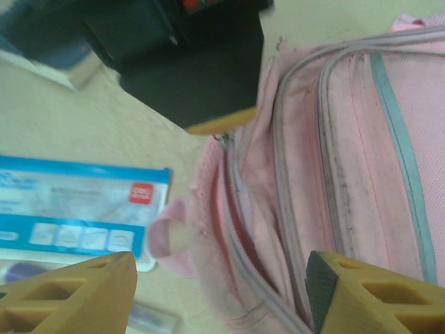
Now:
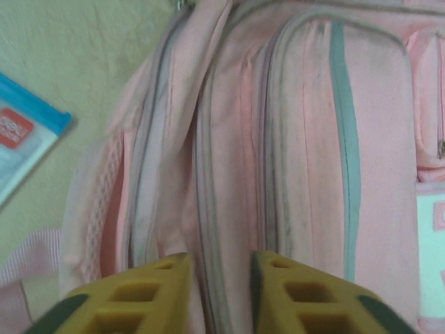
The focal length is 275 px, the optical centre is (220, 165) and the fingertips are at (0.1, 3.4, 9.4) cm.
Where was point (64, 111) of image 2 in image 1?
[162, 167]
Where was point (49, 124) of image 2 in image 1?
[160, 180]
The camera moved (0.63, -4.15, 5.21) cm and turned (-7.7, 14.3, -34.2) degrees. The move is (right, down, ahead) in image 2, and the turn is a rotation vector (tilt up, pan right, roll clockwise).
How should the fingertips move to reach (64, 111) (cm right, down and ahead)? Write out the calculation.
Same point in image 1: (162, 167)
Lens distortion: small
Without the rotation = (162, 167) rotated by (7.7, -14.3, 34.2) degrees = (109, 73)
Shift in x = 109 - 64 = 45 px
Pixels from centre = 109 - 220 = -111 px
Depth = (focal length · move right - pixels from centre · move ahead) / shift = (275 · 0.63 - (-111) · 5.21) / 45 = (173.25 - (-578.31)) / 45 = 751.56 / 45 = 16.7 cm
Right of the camera = (x - centre x) · depth / focal length = (64 - 220) · 16.7 / 275 = -9.5 cm
Down from the camera = (y - centre y) · depth / focal length = (111 - 165) · 16.7 / 275 = -3.3 cm
From the fingertips = (right, down, depth) - fingertips = (-9.5, -3.3, 16.7) - (0.1, 3.4, 9.4) = (-9.6, -6.7, 7.3) cm
If I closed now, would that point be between the fingertips? no
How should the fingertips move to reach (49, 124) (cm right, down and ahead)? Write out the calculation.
Same point in image 1: (160, 180)
Lens distortion: small
Without the rotation = (160, 180) rotated by (7.7, -14.3, 34.2) degrees = (99, 83)
Shift in x = 99 - 49 = 50 px
Pixels from centre = 99 - 220 = -121 px
Depth = (focal length · move right - pixels from centre · move ahead) / shift = (275 · 0.63 - (-121) · 5.21) / 50 = (173.25 - (-630.41)) / 50 = 803.66 / 50 = 16.1 cm
Right of the camera ≈ -10.2 cm
Down from the camera ≈ -2.4 cm
From the fingertips = (right, down, depth) - fingertips = (-10.2, -2.4, 16.1) - (0.1, 3.4, 9.4) = (-10.3, -5.8, 6.7) cm
If I closed now, would that point be between the fingertips? no
